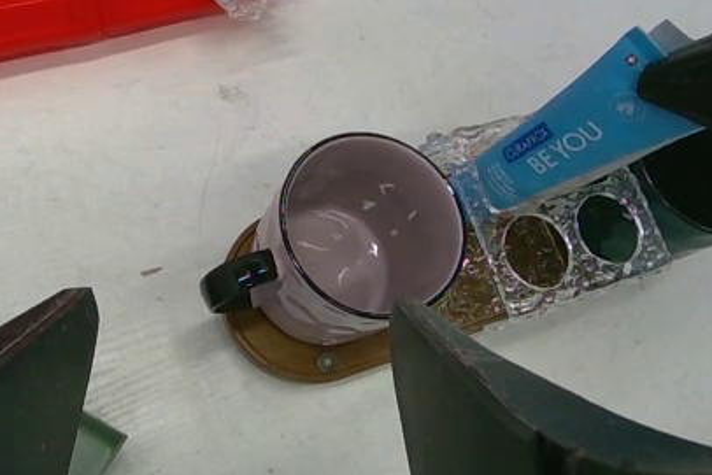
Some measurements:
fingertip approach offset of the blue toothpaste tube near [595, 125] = 13.2 cm
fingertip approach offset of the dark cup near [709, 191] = 19.5 cm
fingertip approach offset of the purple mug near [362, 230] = 16.7 cm
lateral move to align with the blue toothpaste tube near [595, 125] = Right 13.9 cm
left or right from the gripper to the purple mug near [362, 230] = Right
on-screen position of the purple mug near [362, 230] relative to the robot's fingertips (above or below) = Above
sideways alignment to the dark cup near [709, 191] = Right 26.5 cm
